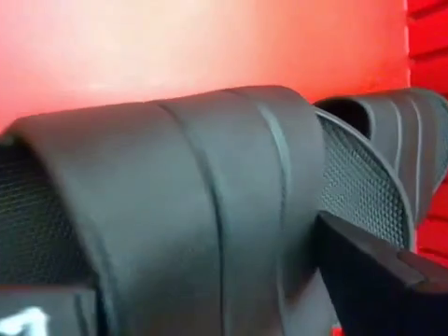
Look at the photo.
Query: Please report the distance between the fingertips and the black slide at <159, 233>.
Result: around 5 cm
